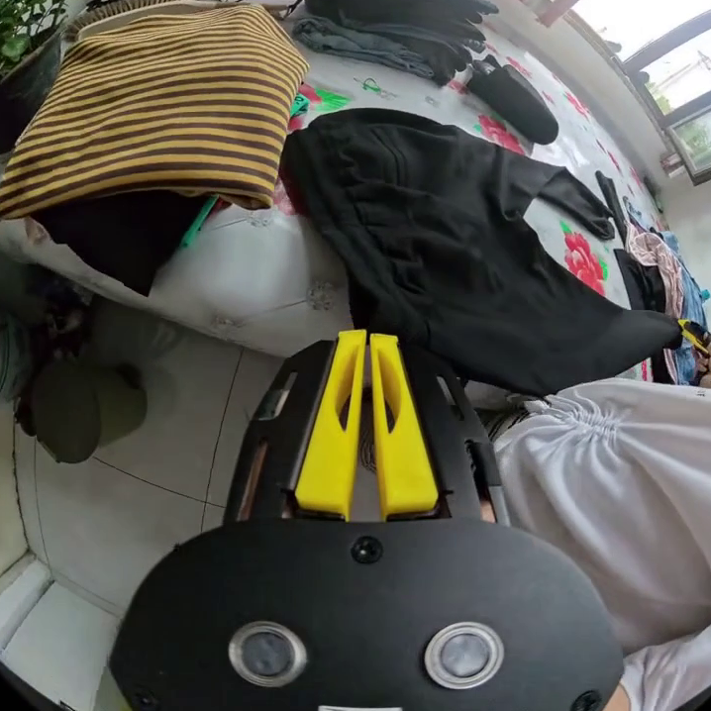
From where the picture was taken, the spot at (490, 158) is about 40.3cm away.
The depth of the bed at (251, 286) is 27.8cm.
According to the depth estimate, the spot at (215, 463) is 95.6cm from the camera.
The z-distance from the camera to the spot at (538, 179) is 46.3cm.
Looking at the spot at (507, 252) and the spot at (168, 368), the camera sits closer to the spot at (507, 252).
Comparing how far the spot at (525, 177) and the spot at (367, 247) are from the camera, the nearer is the spot at (367, 247).
